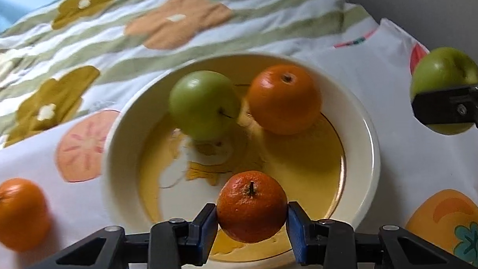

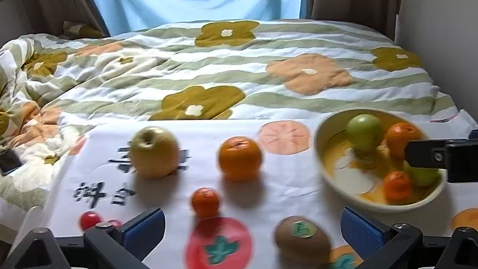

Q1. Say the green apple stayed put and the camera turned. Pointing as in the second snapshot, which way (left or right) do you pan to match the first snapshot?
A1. right

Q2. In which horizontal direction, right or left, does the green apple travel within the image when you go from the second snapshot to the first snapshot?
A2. left

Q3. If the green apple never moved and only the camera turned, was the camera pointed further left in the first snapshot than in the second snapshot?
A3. no

